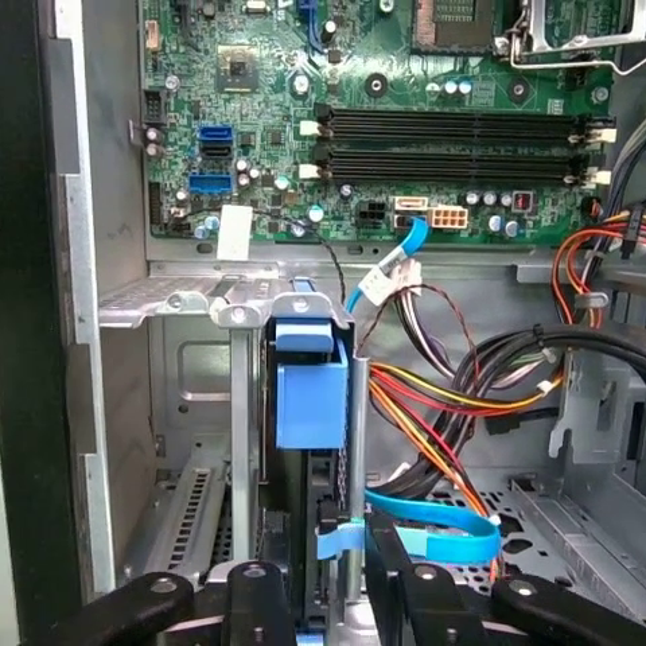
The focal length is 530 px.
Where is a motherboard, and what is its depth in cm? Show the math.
Location: (347, 120)
Opposite edges: (144, 123), (611, 123)
Apparent span = 611 - 144 = 467 px
Real span ~ 23.6 cm
Distance = focal length * real span / apparent span = 530 * 23.6 / 467 = 26.8 cm
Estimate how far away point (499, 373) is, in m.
0.271
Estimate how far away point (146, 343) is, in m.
0.303
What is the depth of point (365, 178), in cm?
27.7
